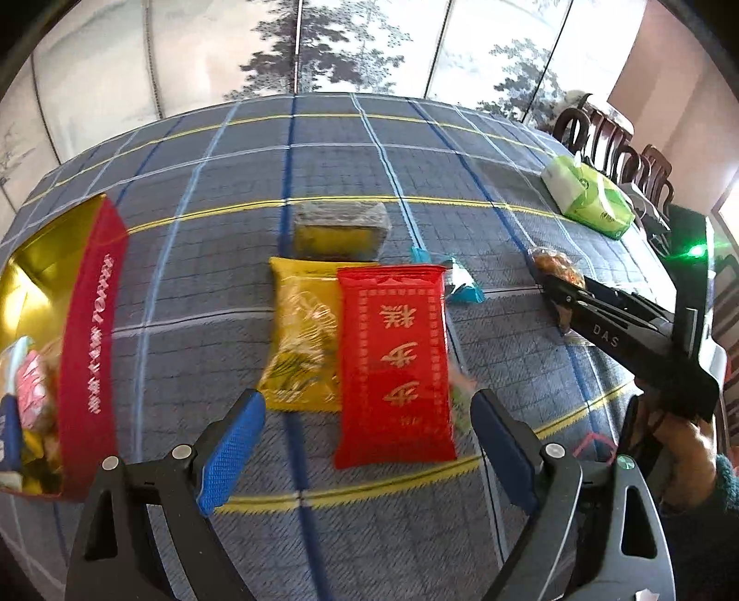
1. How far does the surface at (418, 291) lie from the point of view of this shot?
14.6 centimeters
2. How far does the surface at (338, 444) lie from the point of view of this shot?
13.4 centimeters
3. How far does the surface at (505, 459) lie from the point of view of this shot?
7.4 centimeters
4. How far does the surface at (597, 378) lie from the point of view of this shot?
17.5 centimeters
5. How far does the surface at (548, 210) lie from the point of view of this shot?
28.8 centimeters
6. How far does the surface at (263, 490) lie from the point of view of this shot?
11.7 centimeters
